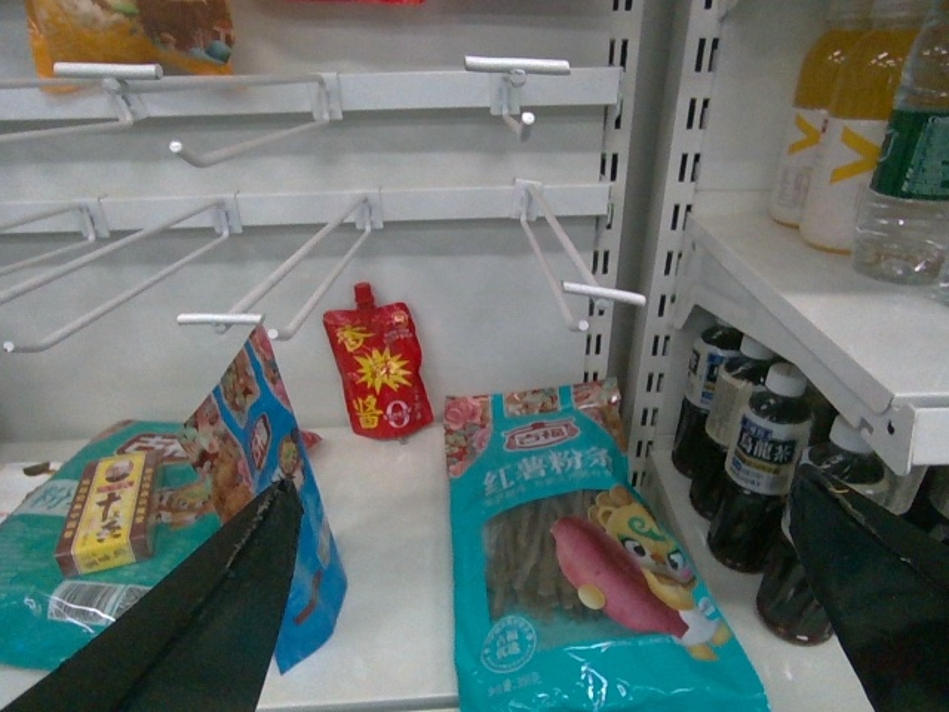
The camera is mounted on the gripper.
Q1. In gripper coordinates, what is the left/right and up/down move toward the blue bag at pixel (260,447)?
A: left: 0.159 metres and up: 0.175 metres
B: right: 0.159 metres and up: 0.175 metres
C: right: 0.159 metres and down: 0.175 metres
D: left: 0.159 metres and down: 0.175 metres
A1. D

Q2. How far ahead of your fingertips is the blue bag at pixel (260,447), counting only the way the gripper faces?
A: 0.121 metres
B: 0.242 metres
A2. B

